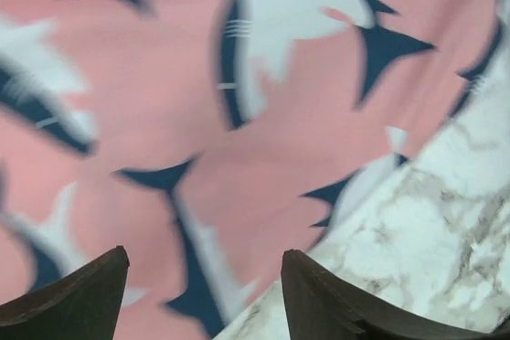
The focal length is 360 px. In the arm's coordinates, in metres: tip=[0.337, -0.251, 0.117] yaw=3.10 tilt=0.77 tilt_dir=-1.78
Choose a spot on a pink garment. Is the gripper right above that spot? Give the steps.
Pink garment: pixel (294, 97)
Going straight down, the gripper lands at: (193, 232)
Gap right in the image: about 0.060 m
Gap up in the image: about 0.079 m
Image right, in the arm's axes = (cos(yaw), sin(yaw)) = (cos(3.10), sin(3.10)) = (-0.999, 0.042)
Image up, in the arm's axes = (-sin(yaw), cos(yaw)) = (-0.042, -0.999)
Move = gap right * image right + gap up * image up = 0.060 * (-0.999, 0.042) + 0.079 * (-0.042, -0.999) = (-0.063, -0.076) m
New position = tip + move = (0.337, -0.251) + (-0.063, -0.076) = (0.274, -0.327) m
Distance to move = sqrt((-0.063)^2 + (-0.076)^2) = 0.099 m
Lined up (within 0.02 m)? 0.099 >= 0.02, so no
